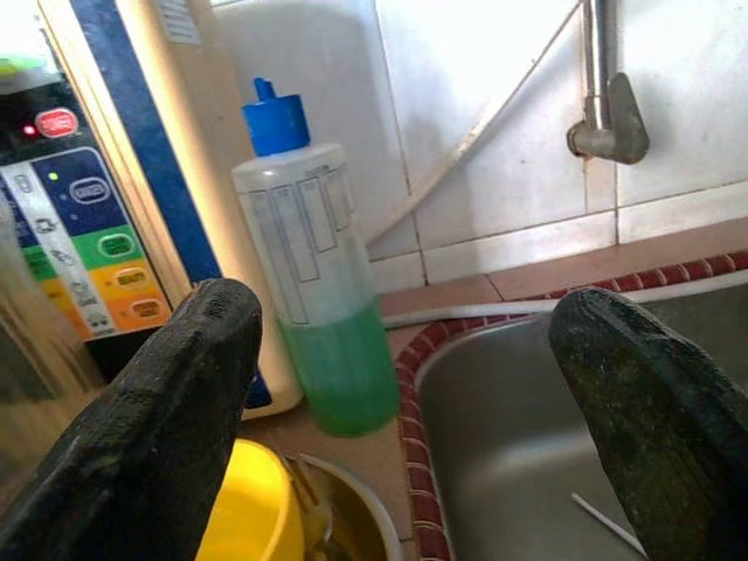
So how long's the green soap bottle? I need it in inches. Answer: I'd say 8.3 in.
the green soap bottle, width
I need it in inches. Answer: It measures about 2.2 in.
what is distance of the green soap bottle to the camera
I need it in inches. Answer: 10.1 in or so.
